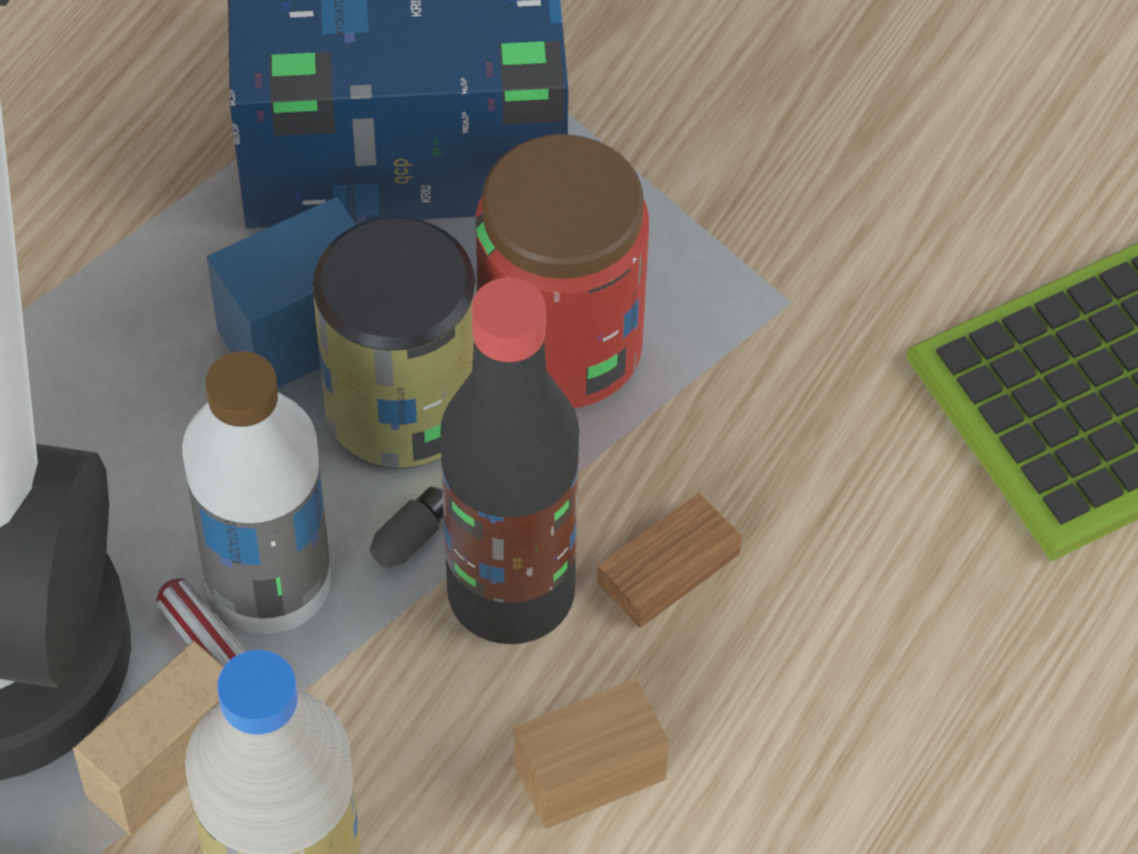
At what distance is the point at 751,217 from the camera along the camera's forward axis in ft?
5.211

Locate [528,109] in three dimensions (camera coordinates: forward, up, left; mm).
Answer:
(1515, 153, 19)

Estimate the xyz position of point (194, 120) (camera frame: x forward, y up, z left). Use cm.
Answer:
(161.7, 15.7, 19.2)

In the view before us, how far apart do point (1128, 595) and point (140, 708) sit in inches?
18.18

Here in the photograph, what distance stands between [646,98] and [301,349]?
244 mm

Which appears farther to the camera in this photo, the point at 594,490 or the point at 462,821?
the point at 594,490

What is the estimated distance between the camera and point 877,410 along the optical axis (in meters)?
1.527

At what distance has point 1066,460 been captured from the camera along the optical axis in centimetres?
149.3

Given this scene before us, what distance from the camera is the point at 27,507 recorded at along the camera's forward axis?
1324 millimetres

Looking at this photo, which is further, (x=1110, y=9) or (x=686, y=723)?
(x=1110, y=9)

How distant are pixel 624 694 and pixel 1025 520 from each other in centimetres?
22.4

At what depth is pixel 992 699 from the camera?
4.736 ft

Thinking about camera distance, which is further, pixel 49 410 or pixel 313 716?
pixel 49 410

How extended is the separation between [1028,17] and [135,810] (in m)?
0.641

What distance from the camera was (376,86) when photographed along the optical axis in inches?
59.11

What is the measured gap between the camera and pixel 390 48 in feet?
4.967

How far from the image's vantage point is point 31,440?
52.10 inches
